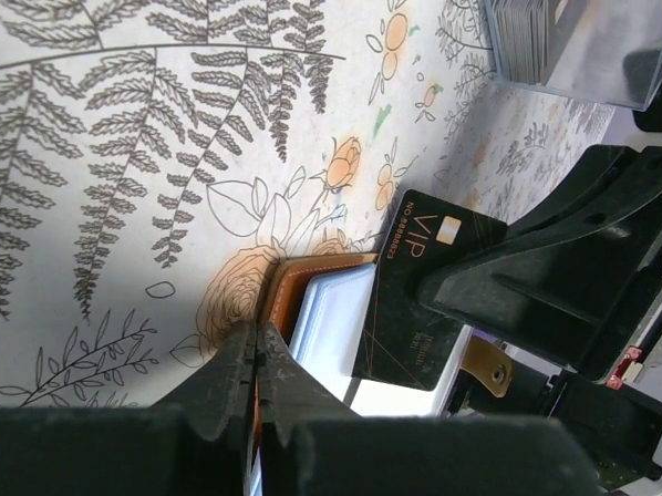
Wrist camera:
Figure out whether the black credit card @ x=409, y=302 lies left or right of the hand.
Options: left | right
right
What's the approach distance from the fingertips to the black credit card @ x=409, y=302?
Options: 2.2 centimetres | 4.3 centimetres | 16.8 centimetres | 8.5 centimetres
4.3 centimetres
